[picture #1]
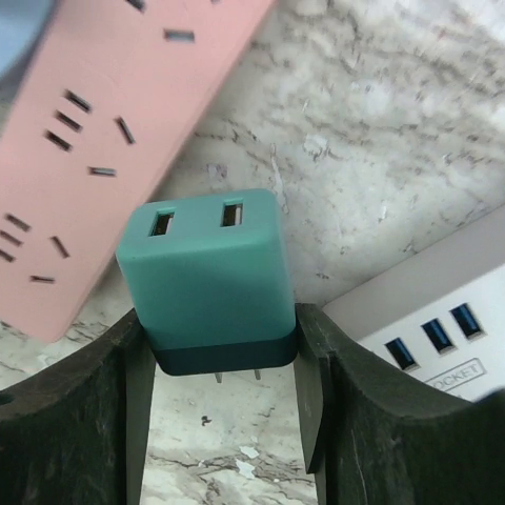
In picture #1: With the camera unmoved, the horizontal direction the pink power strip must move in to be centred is right.
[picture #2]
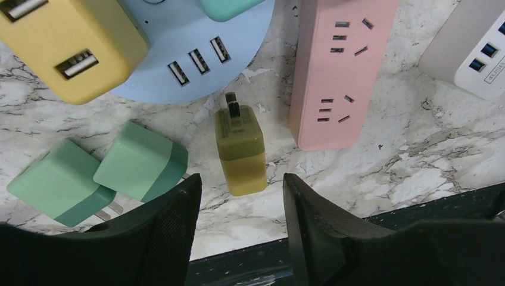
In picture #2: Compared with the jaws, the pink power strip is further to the right in the image.
